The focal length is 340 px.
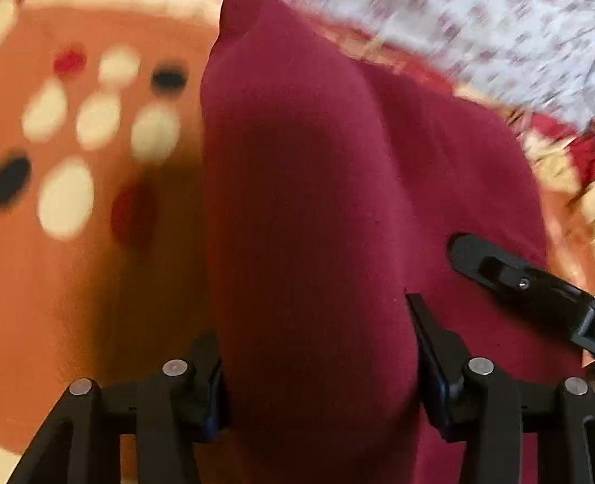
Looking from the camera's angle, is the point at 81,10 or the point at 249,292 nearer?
the point at 249,292

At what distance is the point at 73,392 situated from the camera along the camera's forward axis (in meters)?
0.07

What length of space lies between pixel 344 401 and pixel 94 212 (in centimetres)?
13.4

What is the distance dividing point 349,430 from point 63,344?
4.60 inches

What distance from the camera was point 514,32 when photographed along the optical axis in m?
0.35

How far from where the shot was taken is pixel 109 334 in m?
0.12

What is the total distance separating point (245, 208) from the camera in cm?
8.0

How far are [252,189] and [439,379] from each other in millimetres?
65

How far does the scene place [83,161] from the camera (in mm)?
145

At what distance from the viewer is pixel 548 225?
0.33 m

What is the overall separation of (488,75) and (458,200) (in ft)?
1.31

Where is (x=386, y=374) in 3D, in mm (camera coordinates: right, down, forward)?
(20, 32, 74)

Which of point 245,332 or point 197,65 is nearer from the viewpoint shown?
point 245,332

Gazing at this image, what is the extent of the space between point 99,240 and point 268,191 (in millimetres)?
101

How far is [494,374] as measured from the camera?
0.07 metres

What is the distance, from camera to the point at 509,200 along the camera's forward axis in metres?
0.16

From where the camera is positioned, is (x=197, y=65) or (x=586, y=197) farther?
(x=586, y=197)

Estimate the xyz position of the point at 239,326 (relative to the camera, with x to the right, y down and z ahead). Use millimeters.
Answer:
(-14, 20, 79)

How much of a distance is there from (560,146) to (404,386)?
0.52 meters

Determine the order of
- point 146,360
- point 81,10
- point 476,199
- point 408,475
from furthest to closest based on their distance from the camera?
point 81,10 → point 476,199 → point 146,360 → point 408,475

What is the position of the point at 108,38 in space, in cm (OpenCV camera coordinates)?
(-14.8, -14.7, 18.9)

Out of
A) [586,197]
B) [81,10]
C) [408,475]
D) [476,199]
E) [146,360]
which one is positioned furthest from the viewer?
[586,197]

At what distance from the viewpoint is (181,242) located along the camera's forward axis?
0.499 feet
